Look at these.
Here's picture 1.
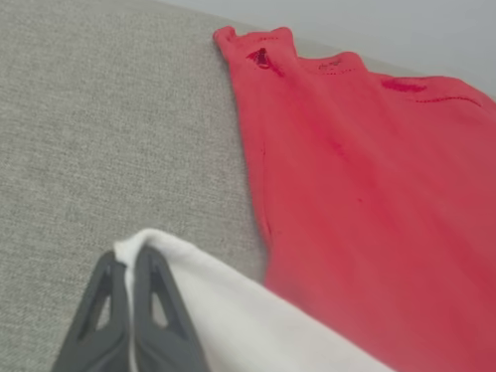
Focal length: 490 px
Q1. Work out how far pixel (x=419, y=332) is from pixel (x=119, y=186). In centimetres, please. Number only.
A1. 12.2

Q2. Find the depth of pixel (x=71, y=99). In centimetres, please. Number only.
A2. 21.1

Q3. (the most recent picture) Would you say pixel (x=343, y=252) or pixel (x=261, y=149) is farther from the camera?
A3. pixel (x=261, y=149)

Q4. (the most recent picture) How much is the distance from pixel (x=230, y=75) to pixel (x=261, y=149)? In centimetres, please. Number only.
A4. 6.4

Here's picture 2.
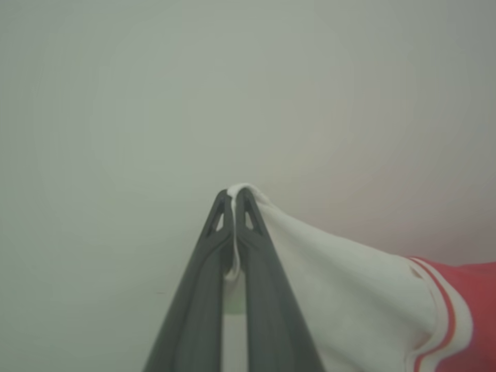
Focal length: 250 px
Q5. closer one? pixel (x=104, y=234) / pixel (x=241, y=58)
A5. pixel (x=241, y=58)

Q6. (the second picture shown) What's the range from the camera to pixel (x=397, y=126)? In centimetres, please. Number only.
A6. 25.0

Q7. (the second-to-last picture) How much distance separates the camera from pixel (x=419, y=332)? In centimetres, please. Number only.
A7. 18.2

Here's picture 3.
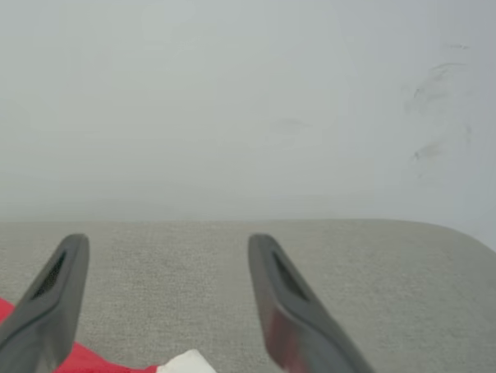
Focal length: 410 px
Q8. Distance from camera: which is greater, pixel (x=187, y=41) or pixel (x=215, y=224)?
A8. pixel (x=187, y=41)

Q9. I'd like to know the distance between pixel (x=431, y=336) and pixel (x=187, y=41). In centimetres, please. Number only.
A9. 42.8

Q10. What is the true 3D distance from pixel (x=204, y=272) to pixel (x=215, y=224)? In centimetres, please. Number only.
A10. 10.7

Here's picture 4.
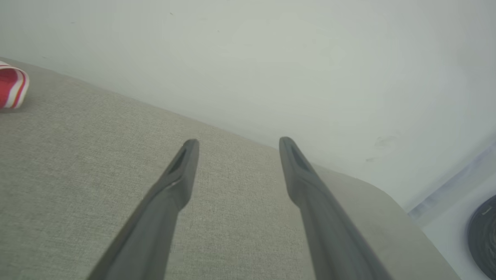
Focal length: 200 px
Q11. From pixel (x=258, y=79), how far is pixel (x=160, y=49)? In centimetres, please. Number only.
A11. 26.8

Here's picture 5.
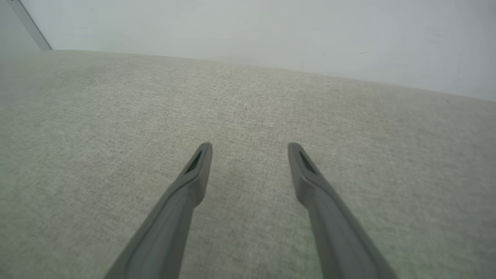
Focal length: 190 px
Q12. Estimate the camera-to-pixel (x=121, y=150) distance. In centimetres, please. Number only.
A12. 13.2

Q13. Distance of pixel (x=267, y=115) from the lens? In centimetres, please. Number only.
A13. 15.8

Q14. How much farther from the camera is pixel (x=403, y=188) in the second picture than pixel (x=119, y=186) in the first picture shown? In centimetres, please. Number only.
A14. 8.9

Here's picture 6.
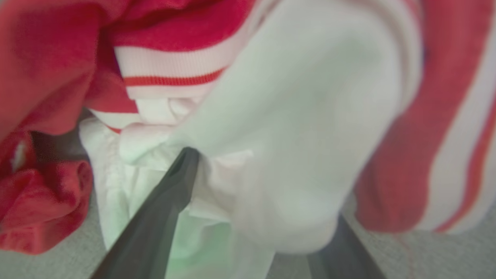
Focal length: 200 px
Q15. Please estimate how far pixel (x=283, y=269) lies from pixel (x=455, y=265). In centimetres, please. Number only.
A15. 10.0

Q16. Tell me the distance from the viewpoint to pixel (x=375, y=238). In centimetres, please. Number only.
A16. 10.6

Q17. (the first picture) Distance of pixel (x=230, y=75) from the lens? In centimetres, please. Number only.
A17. 27.0

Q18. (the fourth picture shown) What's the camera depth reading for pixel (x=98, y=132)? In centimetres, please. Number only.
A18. 27.6

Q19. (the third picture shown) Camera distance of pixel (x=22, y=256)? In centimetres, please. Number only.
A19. 36.1

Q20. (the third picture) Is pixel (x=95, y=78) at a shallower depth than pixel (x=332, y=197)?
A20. Yes

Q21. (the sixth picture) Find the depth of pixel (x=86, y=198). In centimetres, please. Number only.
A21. 11.2

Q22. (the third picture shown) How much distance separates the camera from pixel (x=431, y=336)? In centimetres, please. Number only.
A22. 32.1

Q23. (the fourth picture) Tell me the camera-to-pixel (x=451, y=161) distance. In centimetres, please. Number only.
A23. 88.4

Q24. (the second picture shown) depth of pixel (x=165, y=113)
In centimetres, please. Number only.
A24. 23.6

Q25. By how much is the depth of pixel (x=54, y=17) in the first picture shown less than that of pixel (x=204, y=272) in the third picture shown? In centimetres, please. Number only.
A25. 9.0

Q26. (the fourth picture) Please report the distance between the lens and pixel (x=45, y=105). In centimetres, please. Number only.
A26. 27.0

